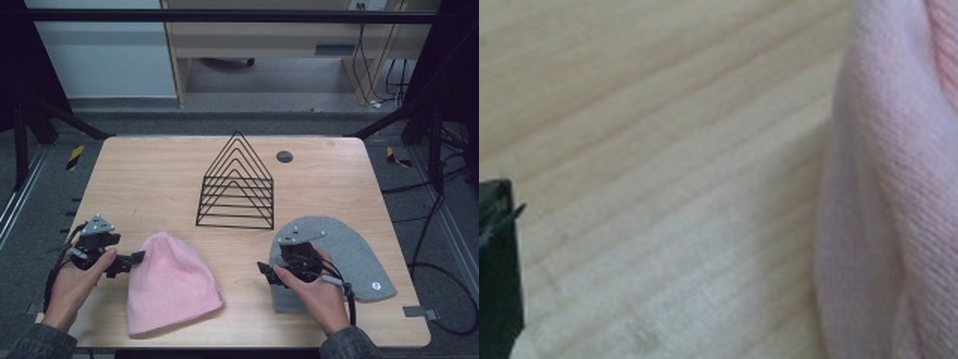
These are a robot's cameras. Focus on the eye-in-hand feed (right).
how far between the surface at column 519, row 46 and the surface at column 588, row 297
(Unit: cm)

My estimate is 7.4 centimeters.

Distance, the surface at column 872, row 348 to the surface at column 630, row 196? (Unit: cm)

~6.7 centimeters

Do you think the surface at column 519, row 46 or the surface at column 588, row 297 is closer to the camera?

It's the surface at column 588, row 297.

